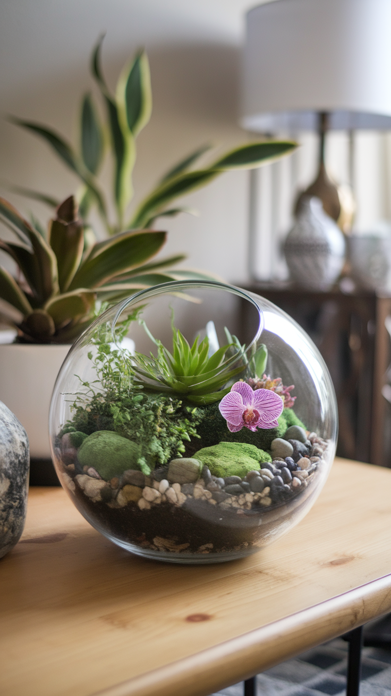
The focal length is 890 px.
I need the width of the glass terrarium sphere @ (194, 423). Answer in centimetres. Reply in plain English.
The width of the glass terrarium sphere @ (194, 423) is 24.2 centimeters.
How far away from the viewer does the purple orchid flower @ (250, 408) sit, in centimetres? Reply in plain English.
Relative to the camera, the purple orchid flower @ (250, 408) sits at a depth of 73.0 centimeters.
